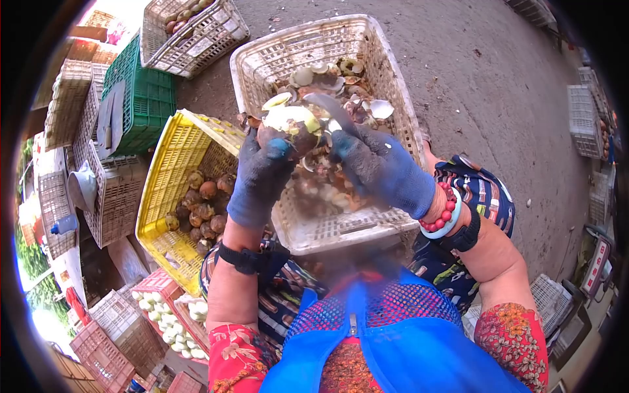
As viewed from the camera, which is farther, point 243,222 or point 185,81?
point 185,81

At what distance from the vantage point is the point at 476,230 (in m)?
0.19

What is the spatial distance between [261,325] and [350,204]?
1.332 feet

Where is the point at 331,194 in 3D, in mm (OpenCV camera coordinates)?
(28, -42, 572)

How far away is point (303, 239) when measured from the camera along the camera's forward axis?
1.628 ft

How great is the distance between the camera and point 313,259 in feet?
2.58

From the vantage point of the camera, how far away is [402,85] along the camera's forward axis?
1.101ft

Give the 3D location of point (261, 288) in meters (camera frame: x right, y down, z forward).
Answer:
(-0.109, 0.144, 0.340)

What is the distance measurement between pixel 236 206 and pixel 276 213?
194 millimetres

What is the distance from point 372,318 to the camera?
22.4cm

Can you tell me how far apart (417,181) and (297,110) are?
15.4 centimetres

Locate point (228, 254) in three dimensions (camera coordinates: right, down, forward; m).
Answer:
(-0.128, 0.062, 0.257)

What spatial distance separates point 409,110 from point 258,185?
337mm

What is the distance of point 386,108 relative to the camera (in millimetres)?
445

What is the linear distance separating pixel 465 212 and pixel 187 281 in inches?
30.75

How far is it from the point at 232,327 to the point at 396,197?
11.34 inches

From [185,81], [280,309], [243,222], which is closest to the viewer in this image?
[243,222]

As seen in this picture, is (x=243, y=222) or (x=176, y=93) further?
(x=176, y=93)

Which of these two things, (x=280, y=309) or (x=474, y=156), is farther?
(x=474, y=156)

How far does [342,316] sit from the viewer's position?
0.24m

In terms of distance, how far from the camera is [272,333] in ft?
1.11

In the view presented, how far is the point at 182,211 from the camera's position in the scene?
68.3 cm

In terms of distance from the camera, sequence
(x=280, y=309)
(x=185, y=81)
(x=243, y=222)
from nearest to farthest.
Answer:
(x=243, y=222) → (x=280, y=309) → (x=185, y=81)
